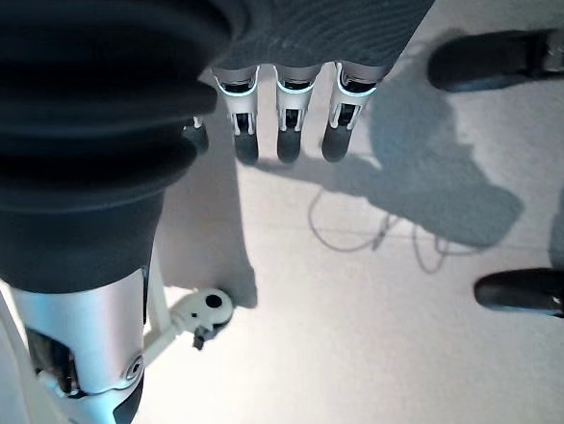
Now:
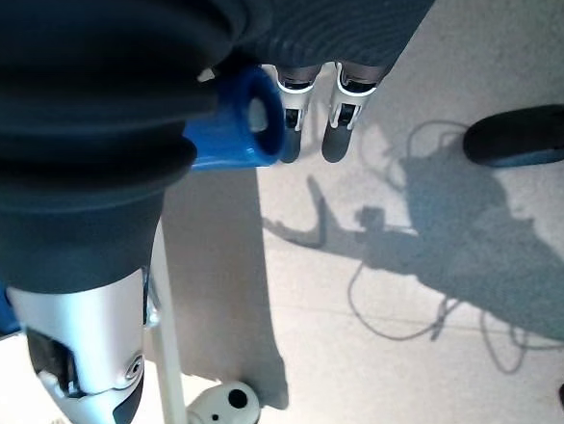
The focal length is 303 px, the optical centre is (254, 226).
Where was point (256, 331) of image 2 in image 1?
[229, 246]
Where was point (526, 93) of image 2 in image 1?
[491, 17]
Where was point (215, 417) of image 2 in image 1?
[194, 315]
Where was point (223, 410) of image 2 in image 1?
[201, 309]
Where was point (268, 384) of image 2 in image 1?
[239, 289]
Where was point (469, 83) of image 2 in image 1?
[441, 1]
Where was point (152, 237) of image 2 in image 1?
on the gripper
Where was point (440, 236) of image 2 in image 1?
[396, 158]
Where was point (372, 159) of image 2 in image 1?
hidden
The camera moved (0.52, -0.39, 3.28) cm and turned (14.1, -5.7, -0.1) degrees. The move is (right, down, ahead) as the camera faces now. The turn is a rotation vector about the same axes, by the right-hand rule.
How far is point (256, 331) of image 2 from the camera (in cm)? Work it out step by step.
In image 1: (229, 246)
Lens distortion: small
Corrected for the turn = (229, 246) rotated by (-14.1, 5.7, 0.1) degrees = (259, 324)
Parallax in y = 324 - 331 = -7 px, too small to triangulate
Depth by eye ≈ 62.0 cm
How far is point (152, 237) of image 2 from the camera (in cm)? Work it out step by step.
In image 1: it moves with the camera, so can't triangulate
Depth by eye ≈ 8.3 cm
